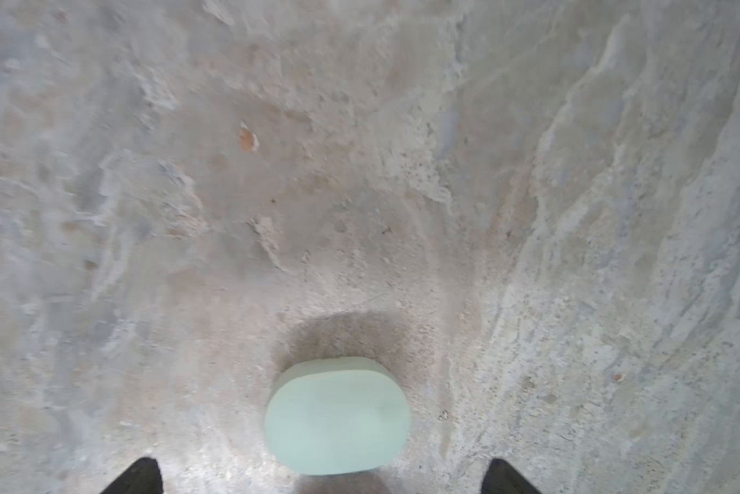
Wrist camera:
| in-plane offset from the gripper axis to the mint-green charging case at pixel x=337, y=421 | Right by 0.8 cm / down by 3.0 cm |
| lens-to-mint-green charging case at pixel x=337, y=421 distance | 14.7 cm |
